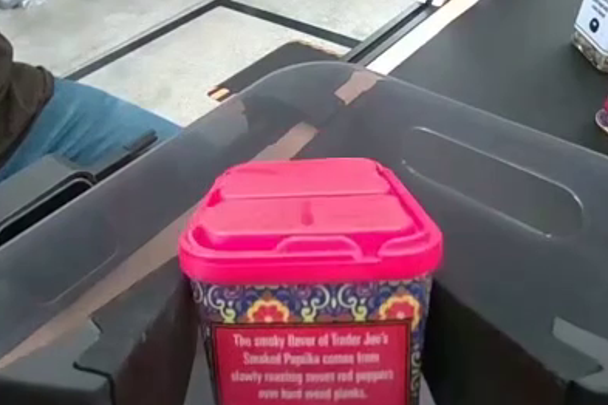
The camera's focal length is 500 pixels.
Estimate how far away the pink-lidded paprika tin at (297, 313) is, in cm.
8.0
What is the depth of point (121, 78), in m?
1.796
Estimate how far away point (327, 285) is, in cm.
7.9
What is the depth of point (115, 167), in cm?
21.8
